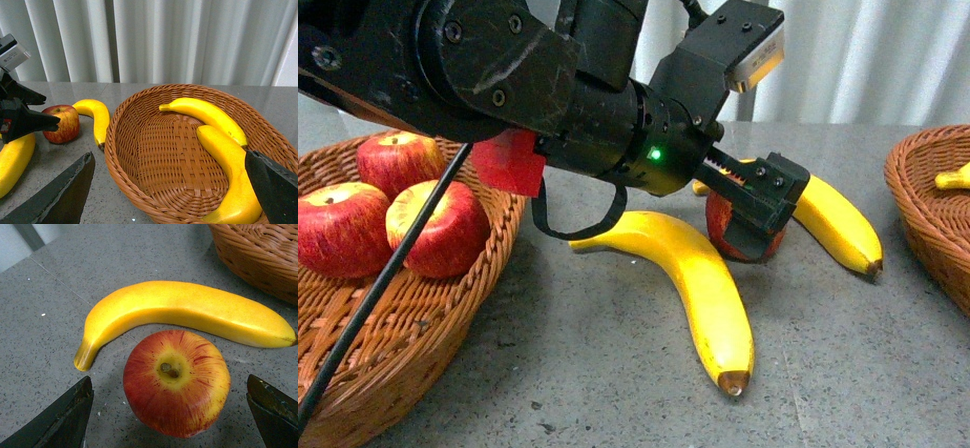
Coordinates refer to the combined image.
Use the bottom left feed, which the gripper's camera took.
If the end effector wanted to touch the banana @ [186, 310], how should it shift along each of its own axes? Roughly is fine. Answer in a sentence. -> From the current fingertip position, the banana @ [186, 310] is reached by moving 2 centimetres right, 1 centimetre up and 8 centimetres forward.
